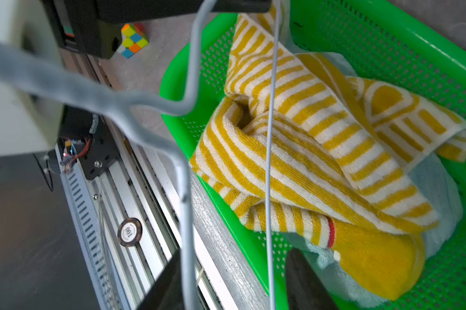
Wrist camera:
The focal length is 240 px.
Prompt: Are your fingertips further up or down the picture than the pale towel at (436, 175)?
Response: down

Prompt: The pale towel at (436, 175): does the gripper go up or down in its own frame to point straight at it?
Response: down

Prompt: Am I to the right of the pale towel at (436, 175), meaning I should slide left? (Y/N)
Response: N

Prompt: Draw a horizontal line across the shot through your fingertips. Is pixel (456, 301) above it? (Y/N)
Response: N

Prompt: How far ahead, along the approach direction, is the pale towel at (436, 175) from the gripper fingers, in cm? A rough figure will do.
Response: 15

